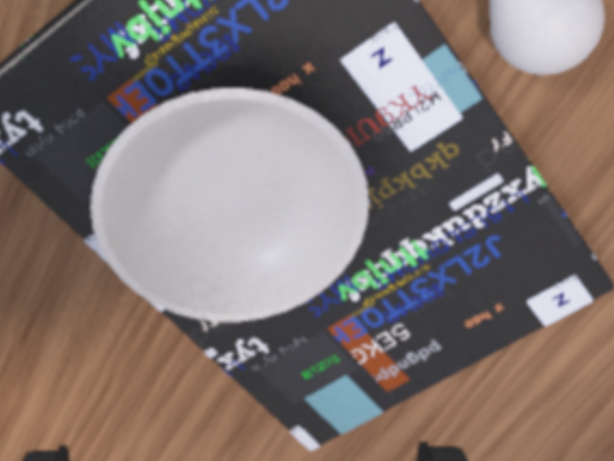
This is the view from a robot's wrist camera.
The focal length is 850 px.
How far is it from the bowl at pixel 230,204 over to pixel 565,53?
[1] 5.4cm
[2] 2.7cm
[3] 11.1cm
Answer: [3] 11.1cm
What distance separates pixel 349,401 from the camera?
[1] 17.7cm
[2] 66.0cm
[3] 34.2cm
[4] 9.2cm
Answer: [3] 34.2cm
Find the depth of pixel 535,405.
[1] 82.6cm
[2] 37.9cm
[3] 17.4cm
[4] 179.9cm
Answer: [2] 37.9cm
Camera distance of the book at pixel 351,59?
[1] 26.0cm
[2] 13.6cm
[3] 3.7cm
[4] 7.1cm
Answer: [1] 26.0cm
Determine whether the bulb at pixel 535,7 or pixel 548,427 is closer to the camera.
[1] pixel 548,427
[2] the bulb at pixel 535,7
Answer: [2] the bulb at pixel 535,7
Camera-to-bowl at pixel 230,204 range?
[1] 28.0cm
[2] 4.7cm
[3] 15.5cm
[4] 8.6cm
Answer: [1] 28.0cm
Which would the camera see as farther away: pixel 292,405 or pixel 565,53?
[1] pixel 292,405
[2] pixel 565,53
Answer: [1] pixel 292,405
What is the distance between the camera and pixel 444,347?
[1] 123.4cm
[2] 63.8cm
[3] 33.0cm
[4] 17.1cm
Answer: [3] 33.0cm
